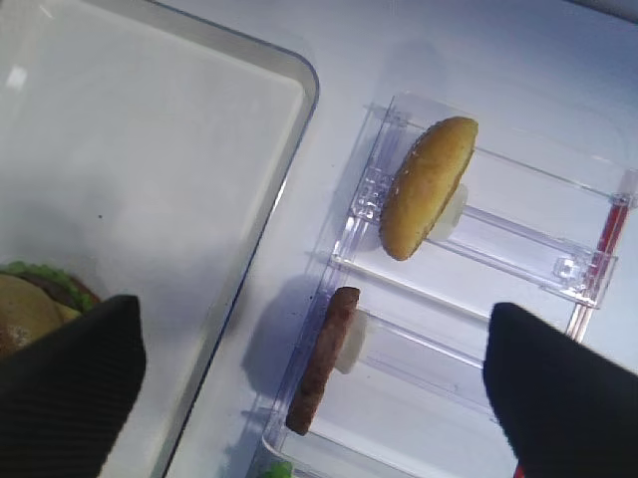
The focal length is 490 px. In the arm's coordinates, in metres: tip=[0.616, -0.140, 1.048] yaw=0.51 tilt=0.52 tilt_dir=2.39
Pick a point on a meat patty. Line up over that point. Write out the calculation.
Meat patty: pixel (319, 360)
Going straight down, the gripper lands at: (374, 294)
Offset right in the image: about -0.024 m
Offset up in the image: about -0.032 m
Image right, in the arm's axes = (cos(yaw), sin(yaw)) = (cos(0.51), sin(0.51)) = (0.873, 0.488)
Image up, in the arm's axes = (-sin(yaw), cos(yaw)) = (-0.488, 0.873)
Move = offset right * image right + offset up * image up = -0.024 * (0.873, 0.488) + (-0.032) * (-0.488, 0.873) = (-0.005, -0.040) m
Goal = tip + move = (0.616, -0.140) + (-0.005, -0.040) = (0.611, -0.180) m
Distance to move = sqrt((-0.005)^2 + (-0.040)^2) = 0.040 m
Already lined up (within 0.02 m)? 0.040 >= 0.02, so no
